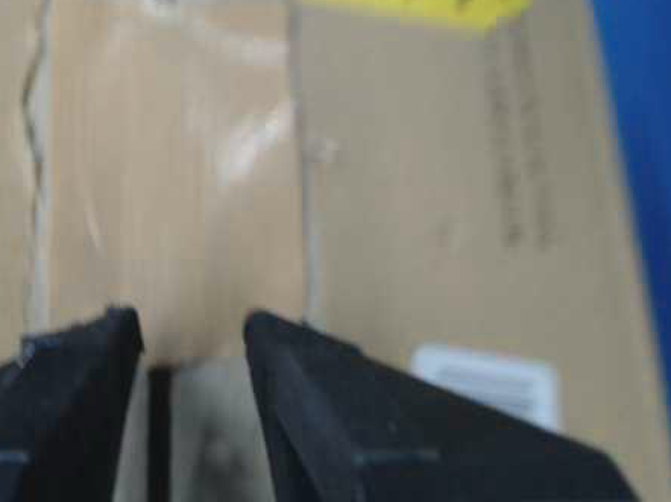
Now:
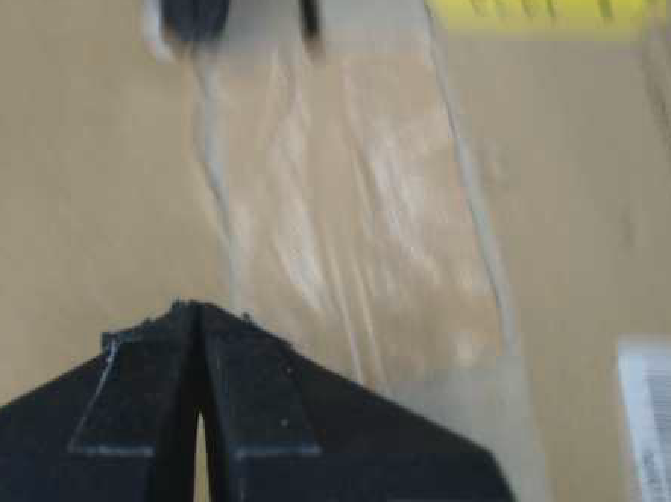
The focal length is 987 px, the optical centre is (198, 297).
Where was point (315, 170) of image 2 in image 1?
[142, 135]
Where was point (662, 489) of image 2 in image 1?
hidden
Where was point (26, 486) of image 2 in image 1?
on the gripper
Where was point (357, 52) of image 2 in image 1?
[205, 15]
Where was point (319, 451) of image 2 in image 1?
on the gripper
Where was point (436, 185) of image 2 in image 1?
[264, 164]
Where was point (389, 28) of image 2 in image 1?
out of view
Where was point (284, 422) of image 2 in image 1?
on the gripper
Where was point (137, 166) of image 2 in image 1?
out of view
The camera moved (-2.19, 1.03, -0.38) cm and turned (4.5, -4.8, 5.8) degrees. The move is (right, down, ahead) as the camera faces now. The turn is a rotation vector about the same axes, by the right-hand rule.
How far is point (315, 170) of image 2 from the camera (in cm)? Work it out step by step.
Same point in image 1: (142, 135)
Lens distortion: small
Without the rotation = (142, 135) rotated by (-4.5, 4.8, -5.8) degrees = (213, 216)
Disparity in x = 213 - 315 = -102 px
Pixels from centre = 213 - 198 = 15 px
Depth = (focal length · move right - pixels from centre · move ahead) / disparity = (987 · (-2.19) - 15 · (-0.38)) / (-102) = (-2161.53 - (-5.7)) / (-102) = -2155.83 / (-102) = 21.1 cm
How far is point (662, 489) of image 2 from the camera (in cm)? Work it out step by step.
Same point in image 1: hidden, so can't triangulate
Depth by eye ≈ 19.0 cm
